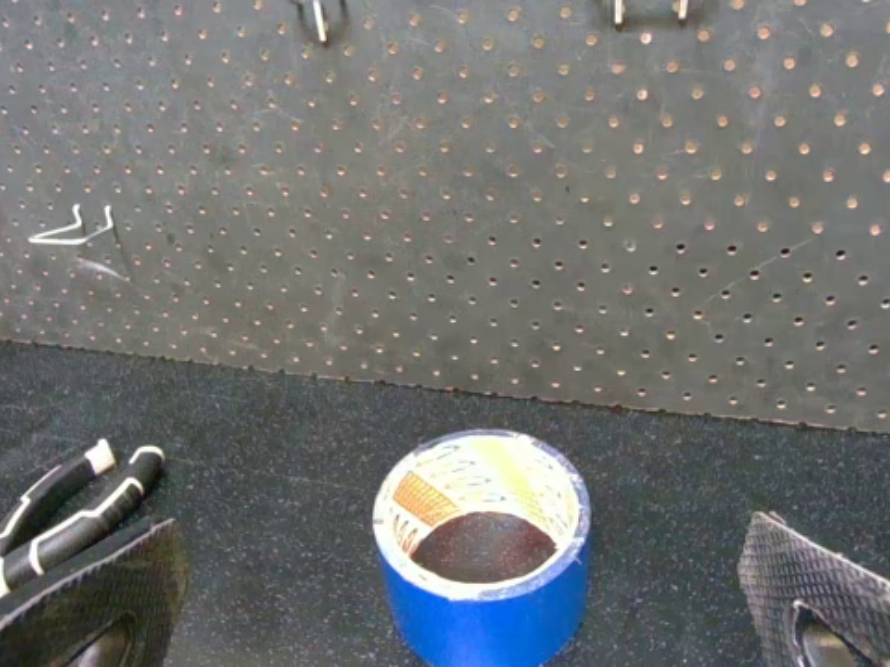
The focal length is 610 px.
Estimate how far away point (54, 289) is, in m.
0.464
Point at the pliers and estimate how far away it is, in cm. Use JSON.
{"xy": [19, 554], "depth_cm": 30.2}
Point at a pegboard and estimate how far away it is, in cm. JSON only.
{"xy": [703, 213], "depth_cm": 31.7}
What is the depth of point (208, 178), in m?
0.386
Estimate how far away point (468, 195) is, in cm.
34.6
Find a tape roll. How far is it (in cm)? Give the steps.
Position in the image: (507, 621)
Opposite edges: (379, 547), (586, 547)
Span in the image = 586 - 379 = 207 px
Actual span ≈ 8.0 cm
Depth = focal length · actual span / span in the image = 610 · 8.0 / 207 = 23.6 cm
